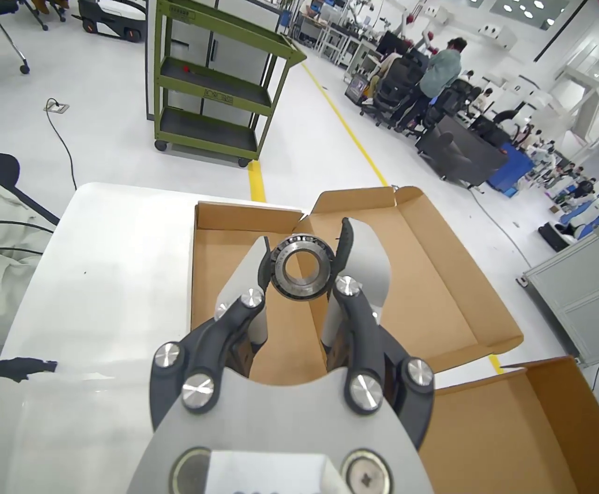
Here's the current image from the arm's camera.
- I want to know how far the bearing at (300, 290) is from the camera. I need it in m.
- About 0.12 m.
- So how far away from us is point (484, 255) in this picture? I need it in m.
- About 2.17 m.
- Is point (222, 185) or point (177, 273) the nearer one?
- Point (177, 273).
